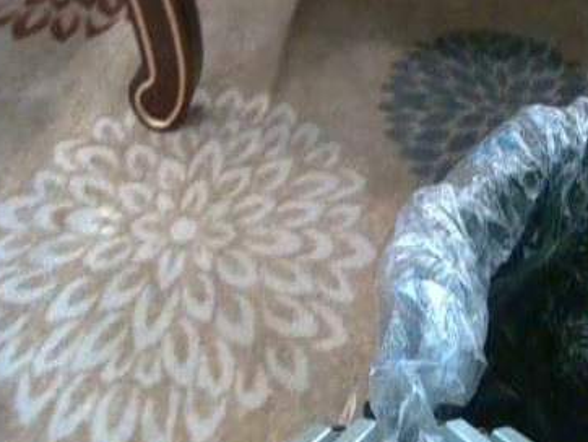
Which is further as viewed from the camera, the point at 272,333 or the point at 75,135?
the point at 75,135

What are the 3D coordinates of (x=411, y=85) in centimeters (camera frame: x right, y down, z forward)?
(19.2, -16.6, 83.7)

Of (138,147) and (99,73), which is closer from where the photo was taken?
(138,147)

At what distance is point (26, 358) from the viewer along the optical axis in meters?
0.58

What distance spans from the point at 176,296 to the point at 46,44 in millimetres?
500

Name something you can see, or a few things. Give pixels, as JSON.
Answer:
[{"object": "crinkled clear liner bag", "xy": [434, 290]}]

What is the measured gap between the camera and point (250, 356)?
57.0cm

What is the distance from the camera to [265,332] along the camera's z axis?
0.59m

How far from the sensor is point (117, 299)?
2.040ft

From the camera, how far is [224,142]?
776 millimetres

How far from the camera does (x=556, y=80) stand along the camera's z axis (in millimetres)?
829

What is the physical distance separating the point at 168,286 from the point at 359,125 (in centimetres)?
32.9

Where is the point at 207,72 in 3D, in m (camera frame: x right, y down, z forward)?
(-0.134, -0.178, 0.875)

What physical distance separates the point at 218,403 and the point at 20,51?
62.8 cm

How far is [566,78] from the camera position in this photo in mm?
828

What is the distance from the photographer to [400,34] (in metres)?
0.92

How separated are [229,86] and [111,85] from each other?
0.18 metres

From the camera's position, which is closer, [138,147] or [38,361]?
[38,361]
